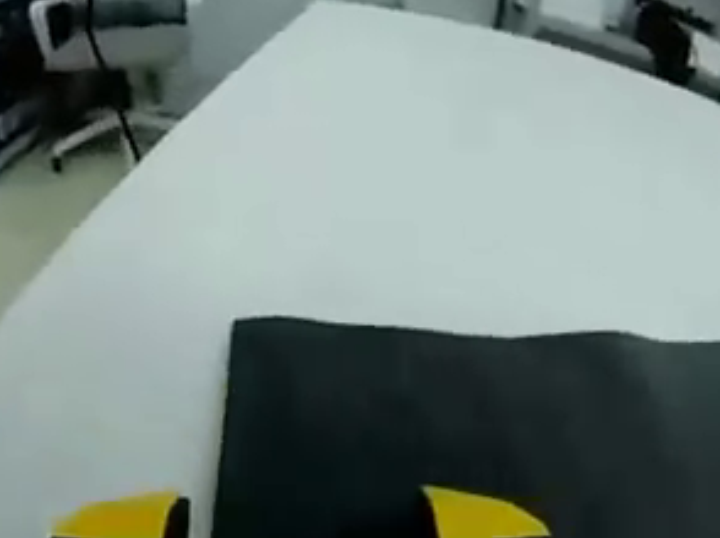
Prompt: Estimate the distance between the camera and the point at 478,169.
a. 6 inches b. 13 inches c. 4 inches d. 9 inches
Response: b. 13 inches

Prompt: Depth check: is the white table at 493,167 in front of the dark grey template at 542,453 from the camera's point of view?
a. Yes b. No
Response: b. No

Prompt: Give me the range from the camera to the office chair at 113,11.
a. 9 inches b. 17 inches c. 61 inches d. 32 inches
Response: c. 61 inches

